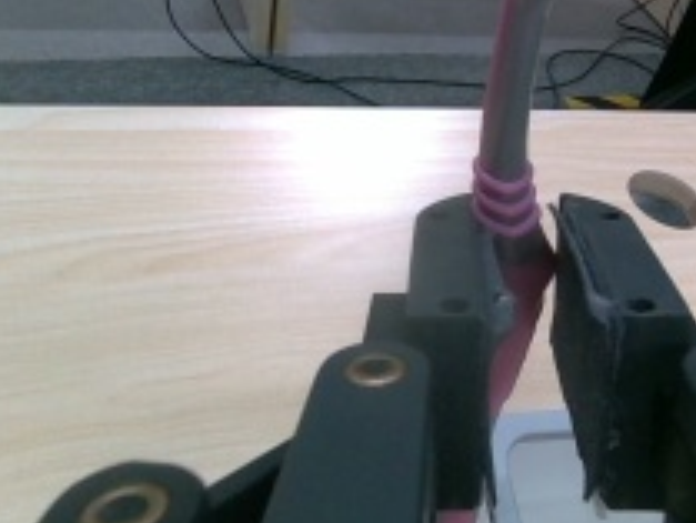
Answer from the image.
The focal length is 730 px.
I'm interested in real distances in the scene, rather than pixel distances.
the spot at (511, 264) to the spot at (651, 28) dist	225 centimeters
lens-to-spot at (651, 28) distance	204 centimeters
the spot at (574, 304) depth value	9 centimeters
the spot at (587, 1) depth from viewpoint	194 centimeters
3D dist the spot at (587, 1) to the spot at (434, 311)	212 centimeters
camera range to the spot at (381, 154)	40 centimeters
